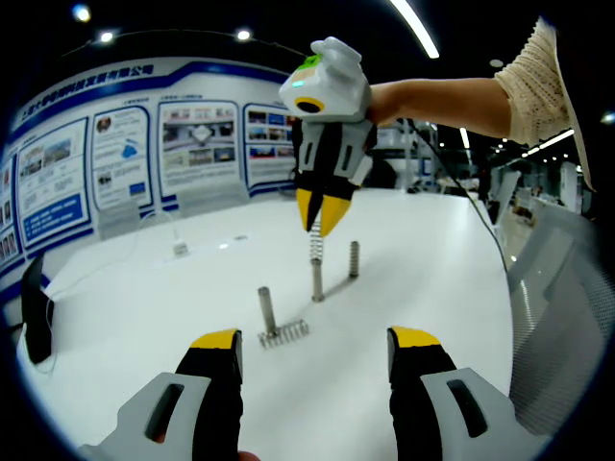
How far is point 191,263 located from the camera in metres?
0.373

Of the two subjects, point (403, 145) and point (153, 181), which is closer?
point (153, 181)

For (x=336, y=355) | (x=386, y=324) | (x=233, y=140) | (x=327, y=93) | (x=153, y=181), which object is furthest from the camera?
(x=233, y=140)

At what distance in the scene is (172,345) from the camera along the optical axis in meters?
0.165

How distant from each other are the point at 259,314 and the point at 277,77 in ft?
9.581

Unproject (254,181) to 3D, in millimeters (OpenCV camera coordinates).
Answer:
(-669, -644, 2286)

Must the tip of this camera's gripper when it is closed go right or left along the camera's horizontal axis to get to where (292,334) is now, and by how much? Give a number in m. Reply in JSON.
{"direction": "left", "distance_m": 0.023}

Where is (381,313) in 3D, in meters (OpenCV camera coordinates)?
(0.085, 0.093, 0.221)

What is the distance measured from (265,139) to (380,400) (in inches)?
101.49

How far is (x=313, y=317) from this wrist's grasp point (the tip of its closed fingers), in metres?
0.116

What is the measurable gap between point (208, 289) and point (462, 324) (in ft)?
1.173

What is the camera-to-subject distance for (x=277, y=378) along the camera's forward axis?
5.65 inches

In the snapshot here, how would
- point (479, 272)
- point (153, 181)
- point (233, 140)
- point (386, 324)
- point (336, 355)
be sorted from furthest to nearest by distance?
point (233, 140)
point (153, 181)
point (479, 272)
point (386, 324)
point (336, 355)

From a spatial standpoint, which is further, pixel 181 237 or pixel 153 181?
pixel 153 181

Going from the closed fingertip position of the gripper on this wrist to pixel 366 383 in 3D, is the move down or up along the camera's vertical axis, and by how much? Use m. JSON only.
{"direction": "down", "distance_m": 0.065}

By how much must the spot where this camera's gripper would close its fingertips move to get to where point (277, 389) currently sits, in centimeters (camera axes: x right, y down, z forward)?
(-3.1, 6.9, 1.7)

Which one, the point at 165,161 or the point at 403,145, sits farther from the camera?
the point at 403,145

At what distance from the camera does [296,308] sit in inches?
9.56

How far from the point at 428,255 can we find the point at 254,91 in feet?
8.468

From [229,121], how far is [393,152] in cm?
198.5

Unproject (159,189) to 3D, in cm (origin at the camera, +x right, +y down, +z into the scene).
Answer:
(-147.2, -44.8, 155.7)

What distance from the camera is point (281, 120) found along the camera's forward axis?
91.84 inches

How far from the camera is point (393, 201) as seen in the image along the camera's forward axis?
1035 millimetres

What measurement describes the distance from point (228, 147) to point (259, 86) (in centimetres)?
92.9

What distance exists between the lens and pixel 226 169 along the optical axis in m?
2.017

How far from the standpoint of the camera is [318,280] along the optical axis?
0.810ft

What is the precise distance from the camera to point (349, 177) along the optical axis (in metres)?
0.190
